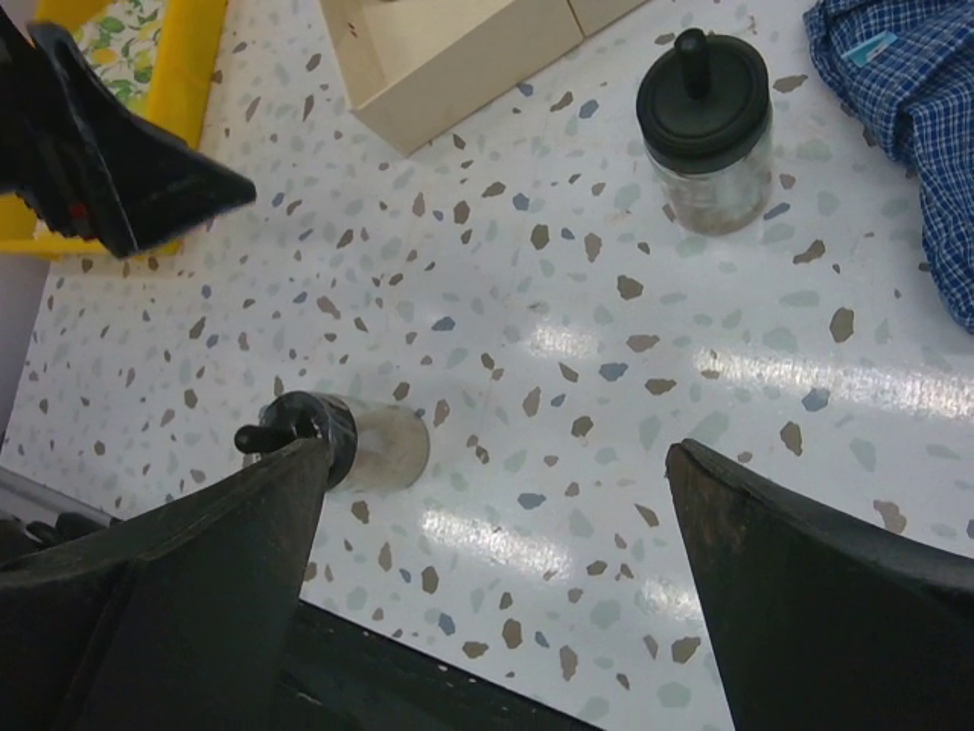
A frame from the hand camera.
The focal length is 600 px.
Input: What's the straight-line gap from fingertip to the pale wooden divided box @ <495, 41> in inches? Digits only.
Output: 14.3
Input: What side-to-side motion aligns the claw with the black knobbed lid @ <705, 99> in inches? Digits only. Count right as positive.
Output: +3.9
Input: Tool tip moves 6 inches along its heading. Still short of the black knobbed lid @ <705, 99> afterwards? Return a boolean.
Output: True
